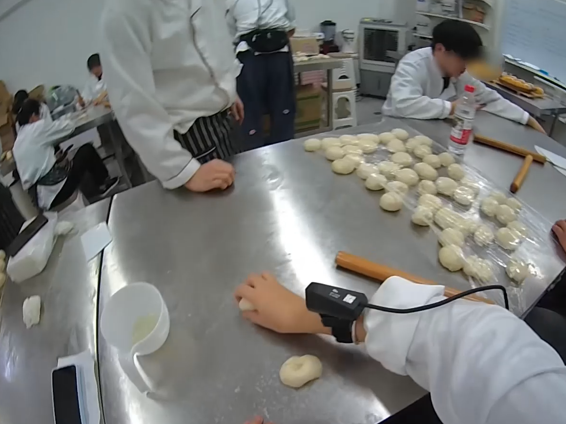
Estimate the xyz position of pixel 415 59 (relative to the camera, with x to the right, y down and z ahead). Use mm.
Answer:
(535, -651, 1011)

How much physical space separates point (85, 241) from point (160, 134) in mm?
336

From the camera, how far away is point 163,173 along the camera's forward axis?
0.675 metres

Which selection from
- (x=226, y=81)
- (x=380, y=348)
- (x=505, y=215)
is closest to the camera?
(x=380, y=348)

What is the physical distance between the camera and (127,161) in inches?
81.78

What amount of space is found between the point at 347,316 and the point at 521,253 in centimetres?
44.5

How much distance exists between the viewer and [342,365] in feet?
1.202

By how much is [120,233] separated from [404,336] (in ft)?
2.140

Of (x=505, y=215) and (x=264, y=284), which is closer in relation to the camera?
(x=264, y=284)

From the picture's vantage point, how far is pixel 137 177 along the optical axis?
1.974 metres

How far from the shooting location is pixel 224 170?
2.338 feet

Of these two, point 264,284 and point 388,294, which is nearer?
point 388,294

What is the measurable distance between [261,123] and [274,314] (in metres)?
1.693

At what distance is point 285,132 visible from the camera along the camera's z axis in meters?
1.972

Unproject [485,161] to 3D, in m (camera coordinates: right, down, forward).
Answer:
(0.810, -0.218, 0.960)

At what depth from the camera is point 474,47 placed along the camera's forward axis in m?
0.814

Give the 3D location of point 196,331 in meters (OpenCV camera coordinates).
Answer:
(-0.142, 0.190, 0.428)

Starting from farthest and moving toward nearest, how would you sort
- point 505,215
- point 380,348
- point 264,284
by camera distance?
point 505,215 → point 264,284 → point 380,348

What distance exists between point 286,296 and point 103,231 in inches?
21.02

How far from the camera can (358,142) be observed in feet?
2.750

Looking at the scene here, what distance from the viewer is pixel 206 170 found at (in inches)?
27.94

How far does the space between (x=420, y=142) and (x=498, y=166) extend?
0.461 meters
